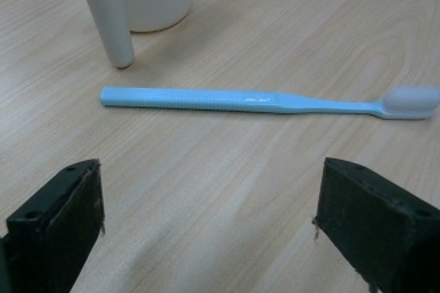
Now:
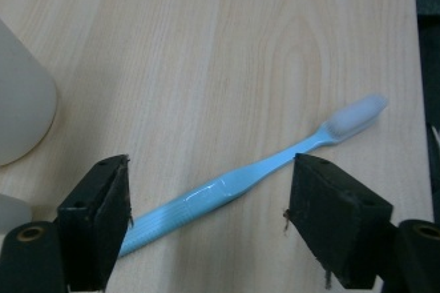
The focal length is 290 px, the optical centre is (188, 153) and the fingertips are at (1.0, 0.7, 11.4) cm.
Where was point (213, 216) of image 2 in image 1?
[258, 118]
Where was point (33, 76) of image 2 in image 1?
out of view
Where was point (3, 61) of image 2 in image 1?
out of view
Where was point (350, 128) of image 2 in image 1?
[402, 106]
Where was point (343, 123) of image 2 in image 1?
[398, 96]
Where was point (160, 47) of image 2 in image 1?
[277, 15]
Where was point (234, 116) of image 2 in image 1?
[310, 71]
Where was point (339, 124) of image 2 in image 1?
[393, 96]
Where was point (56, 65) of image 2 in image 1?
out of view
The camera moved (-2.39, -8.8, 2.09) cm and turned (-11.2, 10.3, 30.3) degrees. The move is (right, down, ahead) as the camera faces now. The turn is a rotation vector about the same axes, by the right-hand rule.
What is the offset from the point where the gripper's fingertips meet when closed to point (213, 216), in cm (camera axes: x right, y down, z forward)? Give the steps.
In image 1: (258, 118)
Lens distortion: small
Without the rotation = (258, 118) rotated by (11.2, -10.3, -30.3) degrees = (166, 44)
Parallax in y = 44 - 216 = -172 px
Pixels from centre = 44 - 153 = -109 px
Depth = (focal length * move down - pixels from centre * move ahead) / parallax = (290 * (-8.8) - (-109) * 2.09) / (-172) = (-2552 - (-227.81)) / (-172) = -2324.19 / (-172) = 13.5 cm
Right of the camera = (x - centre x) * depth / focal length = (213 - 188) * 13.5 / 290 = 1.2 cm
Down from the camera = (y - centre y) * depth / focal length = (216 - 153) * 13.5 / 290 = 2.9 cm
Offset = (right, down, depth) - fingertips = (1.2, 2.9, 13.5) - (1.0, 0.7, 11.4) = (0.2, 2.2, 2.1) cm
Would closing now pinch that exact spot? no
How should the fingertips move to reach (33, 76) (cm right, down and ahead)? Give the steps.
In image 1: out of view, so can't triangulate
Depth: about 14.3 cm
Right of the camera = (x - centre x) * depth / focal length = (33 - 188) * 14.3 / 290 = -7.6 cm
Down from the camera = (y - centre y) * depth / focal length = (76 - 153) * 14.3 / 290 = -3.8 cm
Offset = (right, down, depth) - fingertips = (-7.6, -3.8, 14.3) - (1.0, 0.7, 11.4) = (-8.6, -4.5, 2.9) cm
Would closing now pinch that exact spot? no
